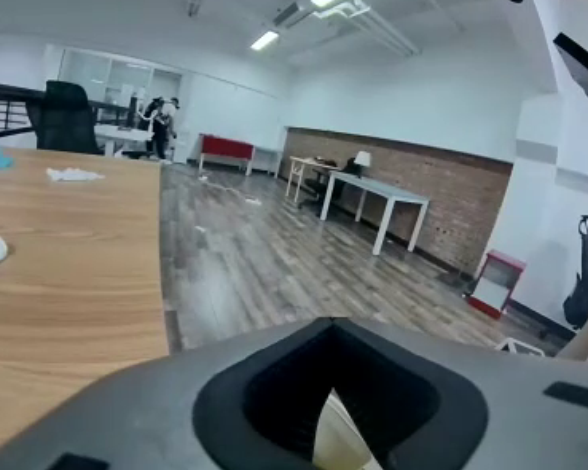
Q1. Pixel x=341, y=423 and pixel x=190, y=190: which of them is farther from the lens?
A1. pixel x=190, y=190

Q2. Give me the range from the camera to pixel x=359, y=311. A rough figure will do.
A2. approximately 1.6 m

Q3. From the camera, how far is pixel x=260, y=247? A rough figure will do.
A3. approximately 2.3 m

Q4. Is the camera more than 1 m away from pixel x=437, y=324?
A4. yes

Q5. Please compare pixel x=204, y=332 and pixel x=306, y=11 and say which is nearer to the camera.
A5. pixel x=204, y=332

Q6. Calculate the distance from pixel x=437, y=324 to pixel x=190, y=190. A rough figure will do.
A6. approximately 3.5 m

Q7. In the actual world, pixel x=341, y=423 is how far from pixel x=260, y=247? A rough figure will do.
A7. approximately 1.8 m

